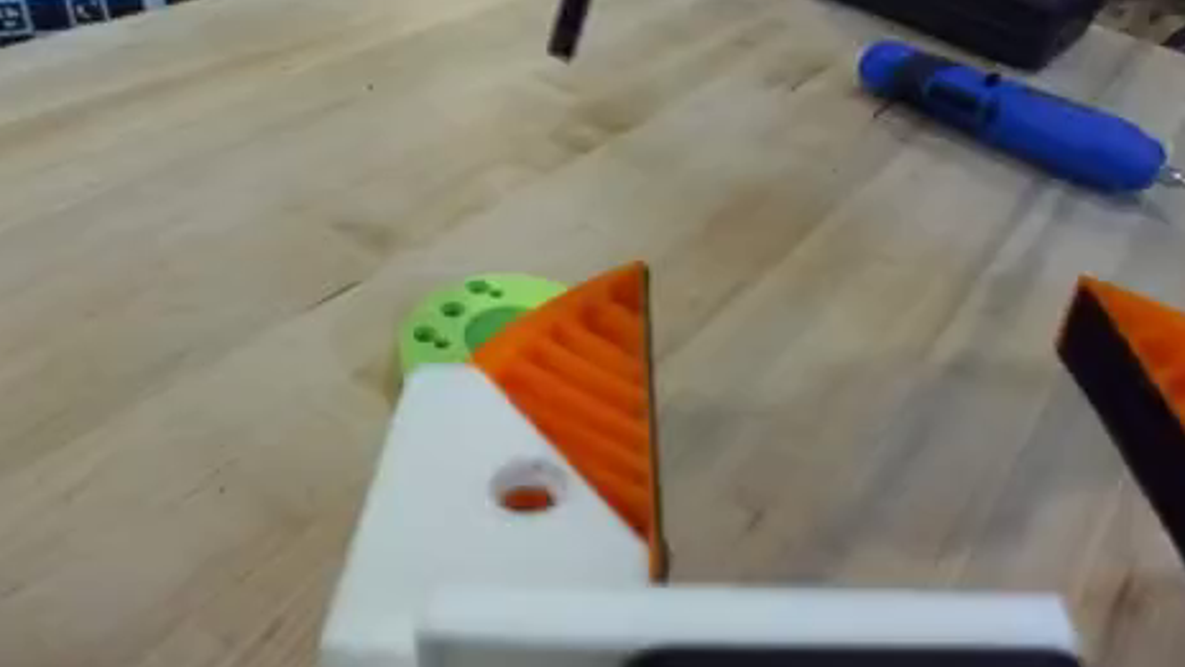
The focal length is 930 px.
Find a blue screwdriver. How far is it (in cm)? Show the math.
Location: (1048, 131)
Edge pixels: (1016, 153), (1038, 91)
Apparent size = √((1038 - 1016)² + (153 - 91)²) = 66 px
True size ≈ 4.3 cm
Distance from the camera = focal length × true size / apparent size = 930 × 4.3 / 66 = 60.6 cm
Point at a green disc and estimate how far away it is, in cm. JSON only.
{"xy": [471, 310], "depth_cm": 39.6}
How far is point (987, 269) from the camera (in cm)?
51.3
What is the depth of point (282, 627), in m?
0.293
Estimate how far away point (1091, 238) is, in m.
0.557
